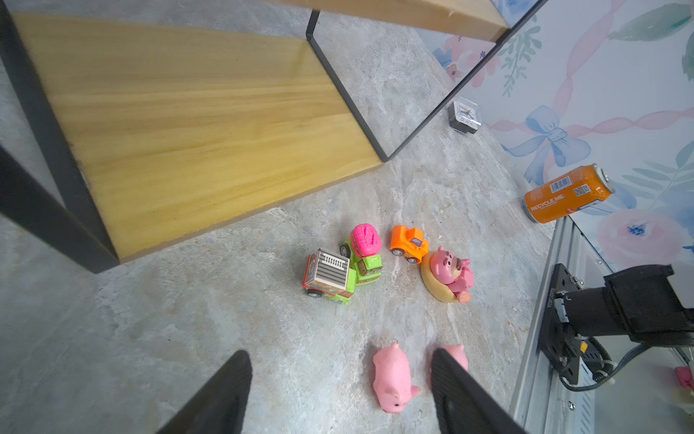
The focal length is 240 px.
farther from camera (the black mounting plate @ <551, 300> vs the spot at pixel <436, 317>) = black mounting plate @ <551, 300>
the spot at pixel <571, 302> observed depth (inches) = 14.8
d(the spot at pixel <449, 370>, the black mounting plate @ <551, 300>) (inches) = 17.5
